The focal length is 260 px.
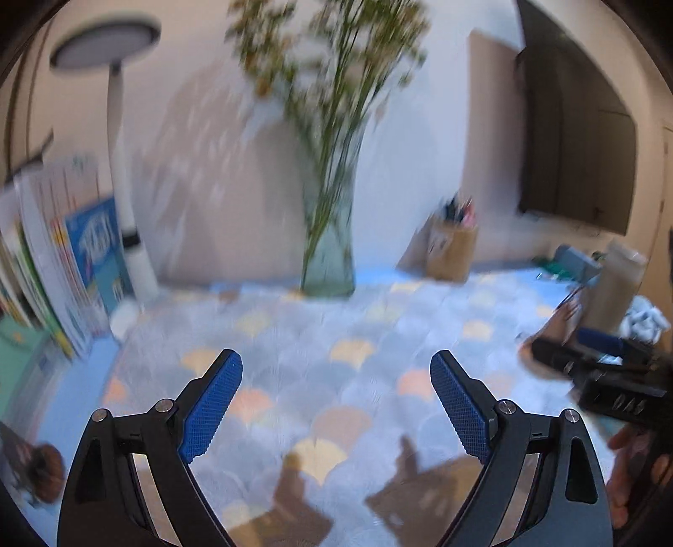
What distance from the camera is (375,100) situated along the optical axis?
349 mm

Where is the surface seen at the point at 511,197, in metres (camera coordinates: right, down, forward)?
(0.427, -0.199, 0.487)

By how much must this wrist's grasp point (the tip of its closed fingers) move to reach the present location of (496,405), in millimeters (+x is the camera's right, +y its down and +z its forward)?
(54, 7, -65)

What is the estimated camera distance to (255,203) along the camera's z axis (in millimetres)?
406

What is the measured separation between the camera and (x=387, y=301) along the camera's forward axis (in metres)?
0.399

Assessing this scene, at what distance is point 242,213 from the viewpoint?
0.410m

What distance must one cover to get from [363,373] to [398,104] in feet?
1.385

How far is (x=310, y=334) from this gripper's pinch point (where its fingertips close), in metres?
0.211

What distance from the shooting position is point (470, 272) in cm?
49.0

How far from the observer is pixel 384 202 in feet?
1.468

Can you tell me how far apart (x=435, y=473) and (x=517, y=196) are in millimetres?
610

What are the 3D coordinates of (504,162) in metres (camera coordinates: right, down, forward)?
(0.380, -0.263, 0.439)

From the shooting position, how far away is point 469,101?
36.3 cm

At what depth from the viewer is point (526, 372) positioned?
252 millimetres

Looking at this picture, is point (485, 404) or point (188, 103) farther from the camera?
point (188, 103)

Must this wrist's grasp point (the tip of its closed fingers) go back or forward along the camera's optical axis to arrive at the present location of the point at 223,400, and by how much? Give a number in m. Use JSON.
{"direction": "back", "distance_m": 0.043}

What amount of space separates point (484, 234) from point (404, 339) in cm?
37.7

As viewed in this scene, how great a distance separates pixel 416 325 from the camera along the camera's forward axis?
0.349 meters

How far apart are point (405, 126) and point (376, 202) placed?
0.152 meters

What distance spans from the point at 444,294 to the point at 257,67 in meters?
0.464

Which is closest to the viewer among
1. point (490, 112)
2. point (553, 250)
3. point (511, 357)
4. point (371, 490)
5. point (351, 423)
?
point (371, 490)

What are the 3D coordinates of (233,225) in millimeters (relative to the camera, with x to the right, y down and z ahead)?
(-173, -95, 417)

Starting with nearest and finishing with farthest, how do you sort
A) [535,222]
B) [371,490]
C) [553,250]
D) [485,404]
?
[485,404]
[371,490]
[535,222]
[553,250]

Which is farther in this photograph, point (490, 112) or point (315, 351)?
point (490, 112)

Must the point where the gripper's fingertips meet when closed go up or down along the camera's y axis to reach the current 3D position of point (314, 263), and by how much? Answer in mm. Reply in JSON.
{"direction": "up", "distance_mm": 63}

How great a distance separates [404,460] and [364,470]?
0.037m

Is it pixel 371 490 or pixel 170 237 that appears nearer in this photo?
pixel 371 490
